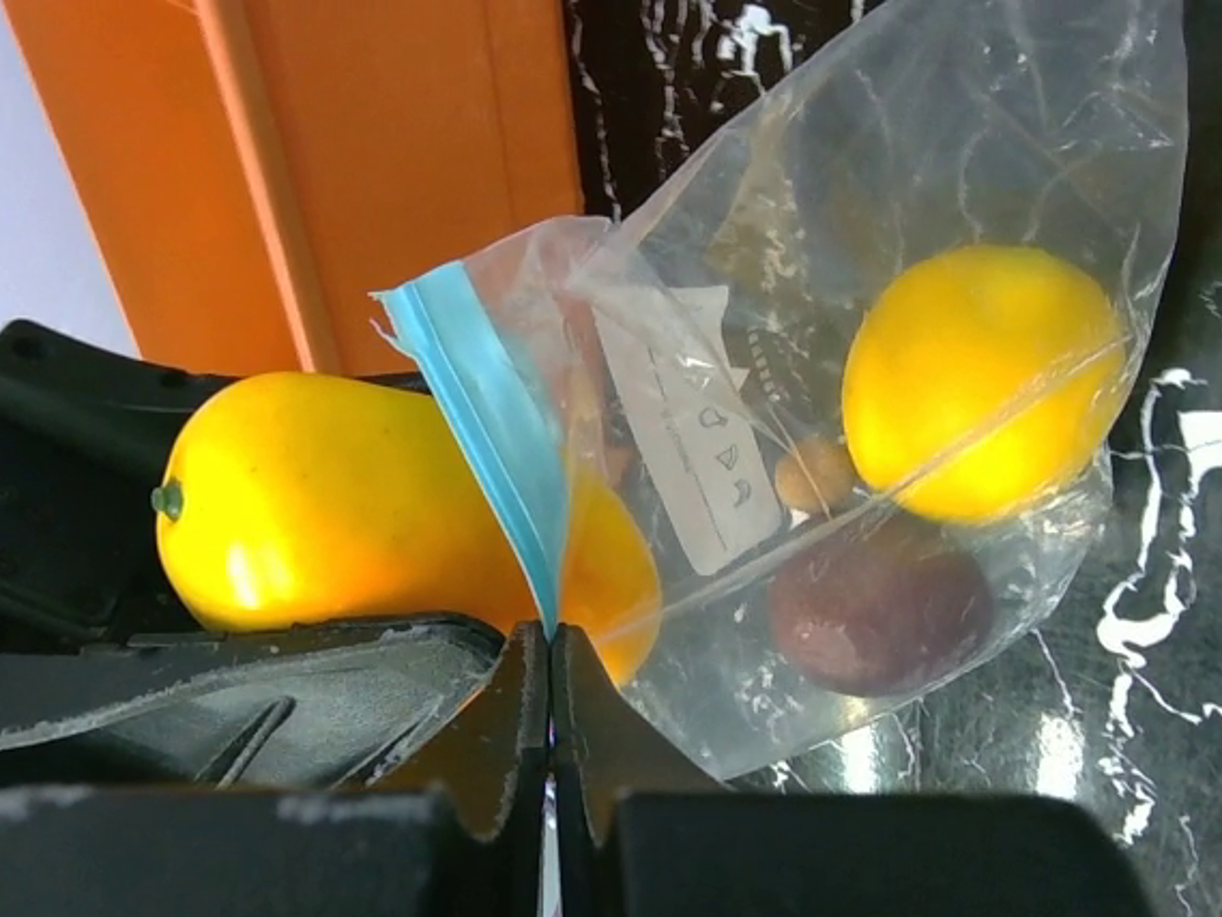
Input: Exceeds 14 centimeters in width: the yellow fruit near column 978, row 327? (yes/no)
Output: No.
